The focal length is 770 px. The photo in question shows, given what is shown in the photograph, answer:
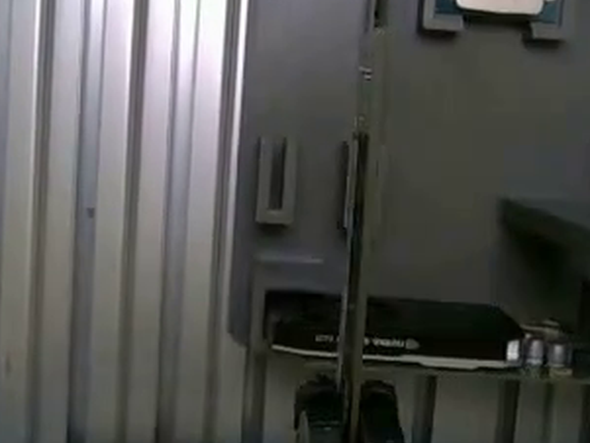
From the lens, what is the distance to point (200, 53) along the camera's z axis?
33.2cm

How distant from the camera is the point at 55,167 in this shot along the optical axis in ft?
1.09

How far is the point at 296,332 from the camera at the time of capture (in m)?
0.27

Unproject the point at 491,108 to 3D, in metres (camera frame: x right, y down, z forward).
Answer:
(0.085, -0.049, 0.336)

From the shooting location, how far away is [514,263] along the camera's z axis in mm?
346

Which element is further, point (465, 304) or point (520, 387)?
point (520, 387)

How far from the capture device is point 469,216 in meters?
0.34

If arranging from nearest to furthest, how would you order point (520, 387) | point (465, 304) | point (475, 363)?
point (475, 363)
point (465, 304)
point (520, 387)

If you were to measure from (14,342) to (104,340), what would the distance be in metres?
0.04

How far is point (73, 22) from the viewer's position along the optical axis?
326mm

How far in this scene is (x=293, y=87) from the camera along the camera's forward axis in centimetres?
32.9

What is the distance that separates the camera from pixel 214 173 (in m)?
0.34

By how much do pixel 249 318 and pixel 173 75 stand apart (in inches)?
4.39

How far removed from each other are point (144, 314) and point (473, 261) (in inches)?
5.82

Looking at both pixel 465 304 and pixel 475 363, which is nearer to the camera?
pixel 475 363

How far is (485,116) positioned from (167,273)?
0.510ft

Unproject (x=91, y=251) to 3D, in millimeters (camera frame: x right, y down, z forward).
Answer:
(-90, 13, 339)
